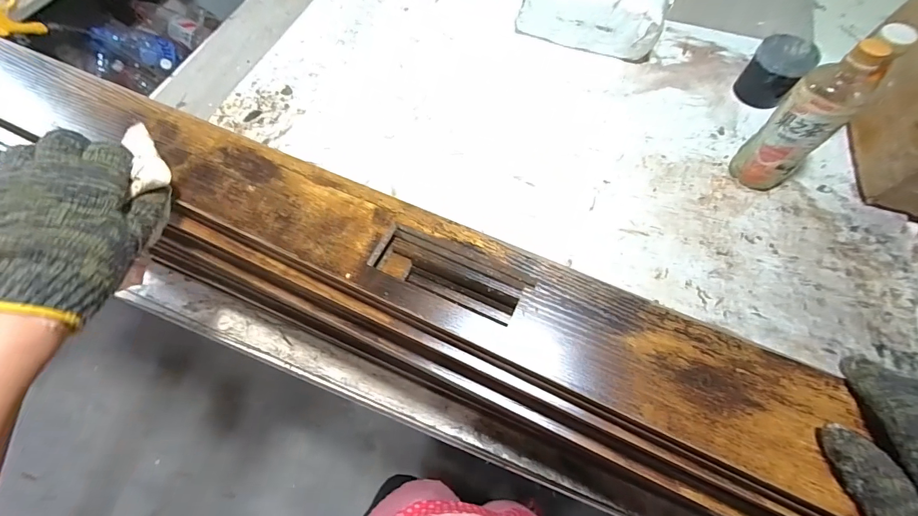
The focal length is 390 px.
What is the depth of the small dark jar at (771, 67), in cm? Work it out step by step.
Opposite edges: (804, 38), (741, 101)
True size ≈ 14.3 cm
Size in the image = √((804 - 741)² + (101 - 38)²) = 89 px
Distance = focal length × true size / size in the image = 390 × 14.3 / 89 = 62.7 cm
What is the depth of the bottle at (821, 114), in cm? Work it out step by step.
Opposite edges: (741, 185), (884, 41)
True size ≈ 25.9 cm
Size in the image = √((884 - 741)² + (185 - 41)²) = 203 px
Distance = focal length × true size / size in the image = 390 × 25.9 / 203 = 49.8 cm
